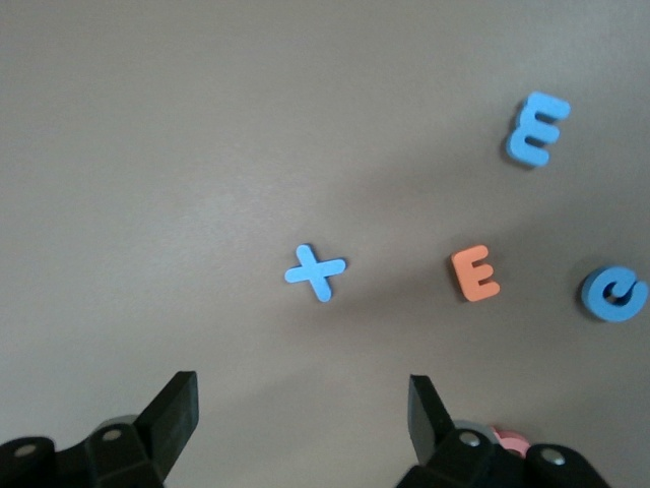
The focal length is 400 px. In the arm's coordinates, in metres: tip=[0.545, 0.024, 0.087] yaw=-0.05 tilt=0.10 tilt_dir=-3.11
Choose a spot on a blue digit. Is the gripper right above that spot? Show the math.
Blue digit: pixel (614, 297)
Where the gripper would land: (326, 330)
Offset right in the image ≈ 0.176 m
Offset up in the image ≈ 0.022 m
Image right, in the arm's axes = (cos(yaw), sin(yaw)) = (cos(-0.05), sin(-0.05)) = (0.999, -0.050)
Image up, in the arm's axes = (-sin(yaw), cos(yaw)) = (0.050, 0.999)
Move = offset right × image right + offset up × image up = 0.176 × (0.999, -0.050) + 0.022 × (0.050, 0.999) = (0.177, 0.013) m
New position = tip + move = (0.545, 0.024) + (0.177, 0.013) = (0.722, 0.037) m
Length of the move = √(0.177² + 0.013²) = 0.177 m
Lined up (within 0.02 m)? 0.177 ≥ 0.02, so no
